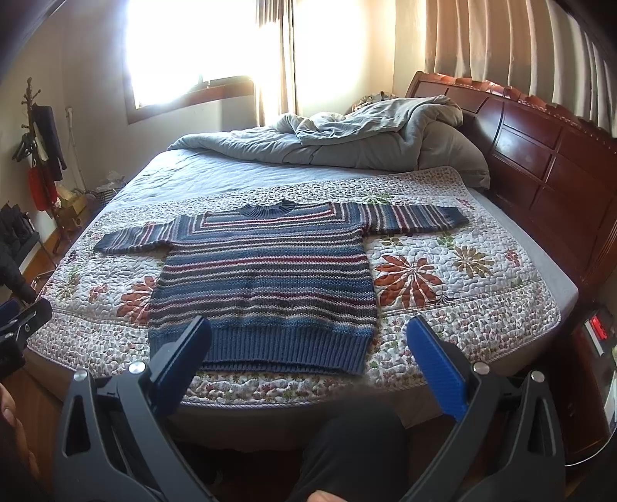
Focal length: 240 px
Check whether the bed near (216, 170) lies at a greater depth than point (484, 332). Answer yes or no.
Yes.

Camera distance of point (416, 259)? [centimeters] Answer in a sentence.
The camera sees point (416, 259) at a depth of 53.5 cm.

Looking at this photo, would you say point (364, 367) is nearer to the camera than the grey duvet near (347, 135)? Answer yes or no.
Yes.

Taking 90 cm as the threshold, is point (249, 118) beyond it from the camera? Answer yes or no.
Yes.

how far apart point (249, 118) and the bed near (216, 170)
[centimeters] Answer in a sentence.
A string stretched from point (249, 118) to the bed near (216, 170) would measure 110.5 cm.

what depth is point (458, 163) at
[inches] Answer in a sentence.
From the lens, point (458, 163) is about 33.5 in away.

